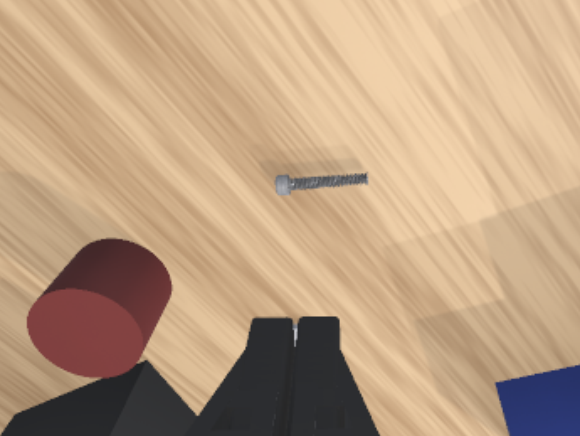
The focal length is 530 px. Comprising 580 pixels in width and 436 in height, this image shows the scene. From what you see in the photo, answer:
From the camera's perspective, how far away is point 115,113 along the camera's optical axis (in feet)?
0.523

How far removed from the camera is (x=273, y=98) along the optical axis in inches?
5.97

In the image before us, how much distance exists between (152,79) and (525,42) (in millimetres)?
104

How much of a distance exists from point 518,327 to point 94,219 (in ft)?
0.487

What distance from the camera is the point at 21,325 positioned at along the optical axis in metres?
0.204

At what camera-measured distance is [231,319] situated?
19.3cm

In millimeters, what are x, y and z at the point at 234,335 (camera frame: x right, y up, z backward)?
(-20, -43, -196)

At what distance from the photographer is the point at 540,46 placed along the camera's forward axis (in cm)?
13.6

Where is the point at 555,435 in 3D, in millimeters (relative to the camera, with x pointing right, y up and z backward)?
(87, -71, -168)

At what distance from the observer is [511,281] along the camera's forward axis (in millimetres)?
172

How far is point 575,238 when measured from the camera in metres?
0.162

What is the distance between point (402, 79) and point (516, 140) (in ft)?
0.127

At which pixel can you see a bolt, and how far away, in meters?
(316, 182), 0.158 meters

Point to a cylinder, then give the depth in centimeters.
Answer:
(101, 308), 15.9 centimeters

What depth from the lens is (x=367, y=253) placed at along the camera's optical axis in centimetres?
17.3

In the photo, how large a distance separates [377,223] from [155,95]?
0.252 ft
